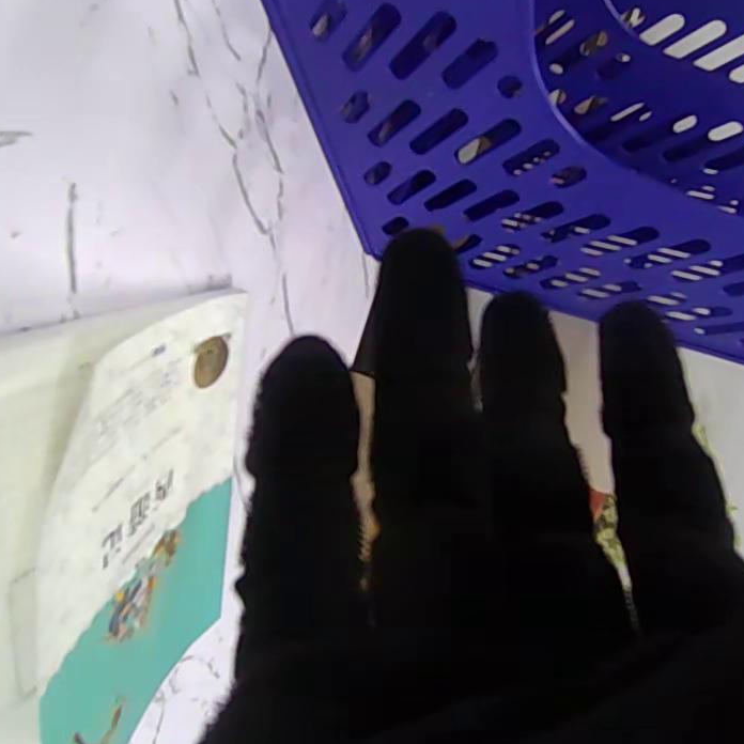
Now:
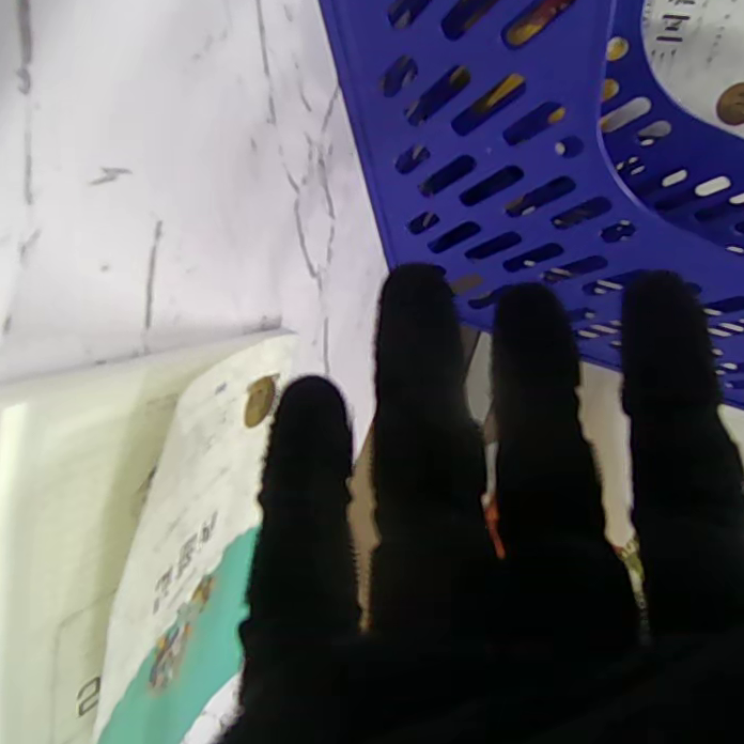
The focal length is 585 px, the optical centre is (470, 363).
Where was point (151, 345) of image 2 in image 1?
[80, 310]
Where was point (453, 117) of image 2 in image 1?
[390, 59]
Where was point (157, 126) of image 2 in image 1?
[57, 85]
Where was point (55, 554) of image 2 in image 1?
[2, 514]
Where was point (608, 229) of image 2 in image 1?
[560, 173]
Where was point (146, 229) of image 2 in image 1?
[59, 192]
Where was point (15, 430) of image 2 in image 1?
out of view
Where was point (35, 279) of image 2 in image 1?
out of view
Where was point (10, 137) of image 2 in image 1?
out of view
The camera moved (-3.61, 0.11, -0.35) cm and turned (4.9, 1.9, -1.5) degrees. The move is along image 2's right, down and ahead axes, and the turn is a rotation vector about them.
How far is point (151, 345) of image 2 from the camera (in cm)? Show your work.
Same point in image 1: (80, 310)
Lens distortion: small
Without the rotation = (80, 310) rotated by (-4.9, -1.9, 1.5) degrees = (54, 349)
Disparity in x = 54 - 151 = -97 px
Pixels from centre = 54 - 470 = -416 px
Depth = (focal length * move right - pixels from centre * move ahead) / disparity = (585 * (-3.61) - (-416) * (-0.35)) / (-97) = (-2111.85 - 145.6) / (-97) = -2257.45 / (-97) = 23.3 cm
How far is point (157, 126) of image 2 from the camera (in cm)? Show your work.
Same point in image 1: (57, 85)
Lens distortion: small
Without the rotation = (57, 85) rotated by (-4.9, -1.9, 1.5) degrees = (50, 128)
Disparity in x = 50 - 157 = -107 px
Pixels from centre = 50 - 470 = -420 px
Depth = (focal length * move right - pixels from centre * move ahead) / disparity = (585 * (-3.61) - (-420) * (-0.35)) / (-107) = (-2111.85 - 147) / (-107) = -2258.85 / (-107) = 21.1 cm
